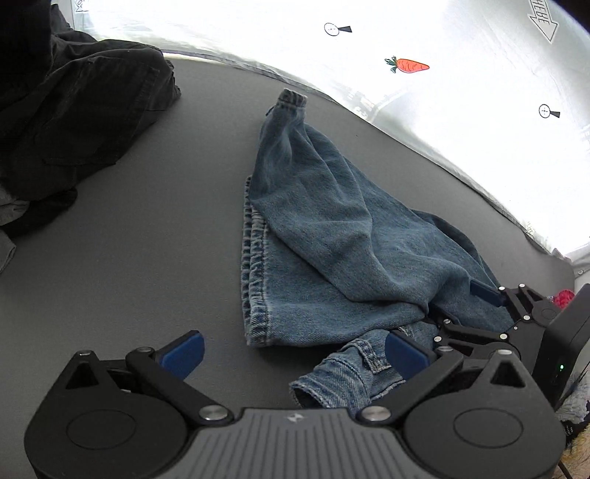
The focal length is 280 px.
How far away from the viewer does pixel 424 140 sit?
1.499 feet

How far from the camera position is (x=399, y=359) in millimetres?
119

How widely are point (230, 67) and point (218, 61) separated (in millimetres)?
29

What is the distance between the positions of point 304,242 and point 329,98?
0.359 m

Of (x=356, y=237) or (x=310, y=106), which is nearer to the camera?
(x=356, y=237)

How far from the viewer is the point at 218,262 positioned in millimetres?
255

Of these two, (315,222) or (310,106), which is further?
(310,106)

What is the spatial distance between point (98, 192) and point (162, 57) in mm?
171

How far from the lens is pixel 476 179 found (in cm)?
49.5

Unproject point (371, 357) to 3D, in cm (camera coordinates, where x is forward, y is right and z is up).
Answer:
(18.7, 5.6, -6.6)

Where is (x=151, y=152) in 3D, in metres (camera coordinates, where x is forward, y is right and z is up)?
(0.275, -0.171, 0.137)

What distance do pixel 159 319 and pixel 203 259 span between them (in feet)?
0.232

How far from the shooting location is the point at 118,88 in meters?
0.192

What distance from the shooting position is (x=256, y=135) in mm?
342

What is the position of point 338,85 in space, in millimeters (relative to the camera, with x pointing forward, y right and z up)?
(409, 79, 324)

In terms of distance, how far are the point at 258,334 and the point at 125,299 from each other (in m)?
0.123

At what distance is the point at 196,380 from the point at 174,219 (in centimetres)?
15.6

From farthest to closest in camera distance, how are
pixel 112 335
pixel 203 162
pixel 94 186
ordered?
pixel 203 162
pixel 94 186
pixel 112 335

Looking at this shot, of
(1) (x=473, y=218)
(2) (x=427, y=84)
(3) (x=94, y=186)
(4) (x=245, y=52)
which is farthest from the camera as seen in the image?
(1) (x=473, y=218)

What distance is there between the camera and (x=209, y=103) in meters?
0.343

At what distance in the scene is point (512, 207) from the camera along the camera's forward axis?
52.1cm

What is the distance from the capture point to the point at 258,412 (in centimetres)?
6.0
